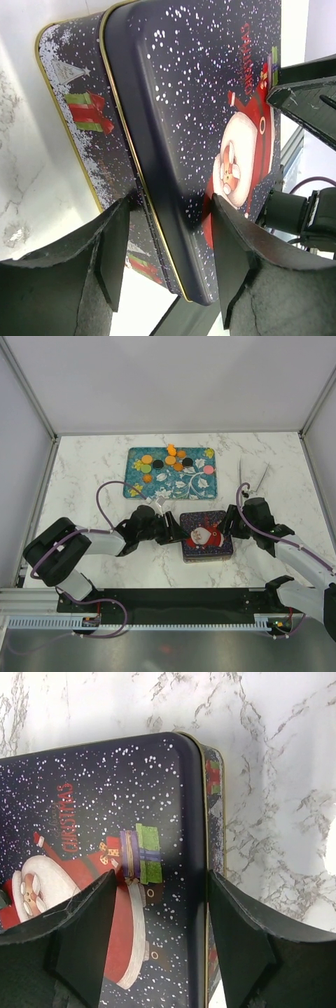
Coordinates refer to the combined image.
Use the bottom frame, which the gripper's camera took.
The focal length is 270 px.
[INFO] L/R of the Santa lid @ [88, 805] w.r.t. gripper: Left
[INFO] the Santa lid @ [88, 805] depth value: 151 millimeters
